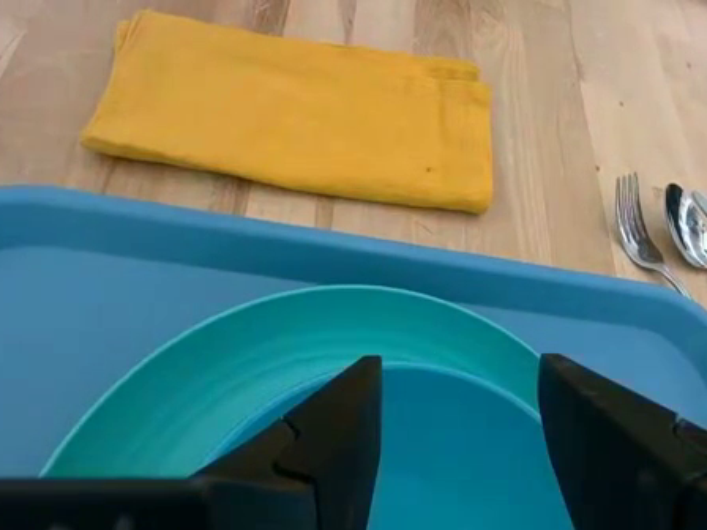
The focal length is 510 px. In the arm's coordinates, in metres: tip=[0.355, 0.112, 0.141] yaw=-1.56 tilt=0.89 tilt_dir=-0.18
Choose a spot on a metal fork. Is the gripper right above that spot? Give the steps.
Metal fork: at (644, 253)
Spot straight below the gripper: (358, 477)
Offset right in the image ≈ 0.188 m
Offset up in the image ≈ 0.152 m
Image right, in the arm's axes = (cos(yaw), sin(yaw)) = (cos(-1.56), sin(-1.56)) = (0.011, -1.000)
Image up, in the arm's axes = (-sin(yaw), cos(yaw)) = (1.000, 0.011)
Move = offset right × image right + offset up × image up = 0.188 × (0.011, -1.000) + 0.152 × (1.000, 0.011) = (0.154, -0.186) m
New position = tip + move = (0.355, 0.112) + (0.154, -0.186) = (0.509, -0.074) m
Length of the move = √(0.154² + (-0.186)²) = 0.241 m
Lined up (within 0.02 m)? 0.241 ≥ 0.02, so no
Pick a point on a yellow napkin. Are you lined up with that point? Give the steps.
Yellow napkin: at (341, 120)
Spot straight below the gripper: (358, 477)
Offset right in the image ≈ -0.025 m
Offset up in the image ≈ 0.210 m
Image right, in the arm's axes = (cos(yaw), sin(yaw)) = (cos(-1.56), sin(-1.56)) = (0.011, -1.000)
Image up, in the arm's axes = (-sin(yaw), cos(yaw)) = (1.000, 0.011)
Move = offset right × image right + offset up × image up = -0.025 × (0.011, -1.000) + 0.210 × (1.000, 0.011) = (0.210, 0.027) m
New position = tip + move = (0.355, 0.112) + (0.210, 0.027) = (0.565, 0.139) m
Length of the move = √(0.210² + 0.027²) = 0.212 m
Lined up (within 0.02 m)? 0.212 ≥ 0.02, so no
